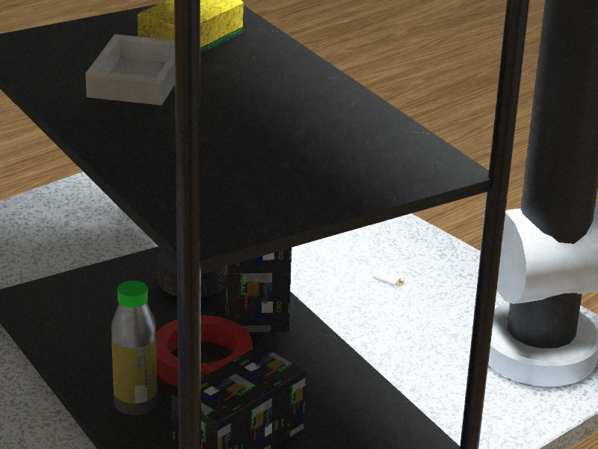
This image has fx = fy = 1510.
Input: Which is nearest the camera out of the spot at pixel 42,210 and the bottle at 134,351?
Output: Looks like the bottle at 134,351.
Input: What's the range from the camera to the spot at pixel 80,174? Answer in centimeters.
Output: 204 cm or so.
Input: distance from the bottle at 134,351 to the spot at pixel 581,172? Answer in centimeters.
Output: approx 49 cm
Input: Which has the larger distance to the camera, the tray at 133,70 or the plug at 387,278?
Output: The plug is more distant.
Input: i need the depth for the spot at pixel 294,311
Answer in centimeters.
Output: The depth is 174 cm.
